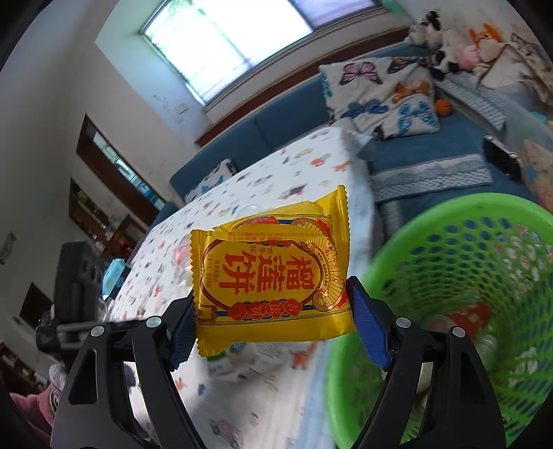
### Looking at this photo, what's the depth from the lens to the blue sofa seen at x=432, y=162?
~58 cm

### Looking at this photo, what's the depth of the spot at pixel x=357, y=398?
~13 cm

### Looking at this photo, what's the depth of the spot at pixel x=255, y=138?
~129 cm

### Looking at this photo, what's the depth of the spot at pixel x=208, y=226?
~50 cm

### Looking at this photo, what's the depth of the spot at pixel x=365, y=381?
~15 cm

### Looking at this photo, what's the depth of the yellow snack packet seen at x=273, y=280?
~10 cm

